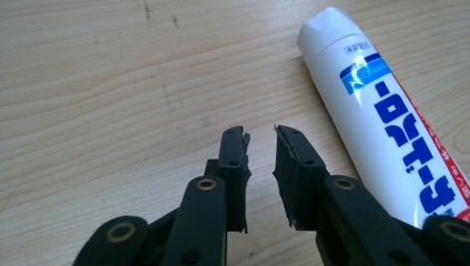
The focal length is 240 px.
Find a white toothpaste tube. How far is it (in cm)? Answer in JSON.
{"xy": [415, 180], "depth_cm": 11.9}
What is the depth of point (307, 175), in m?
0.07
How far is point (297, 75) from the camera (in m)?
0.18
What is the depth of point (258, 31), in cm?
19.5
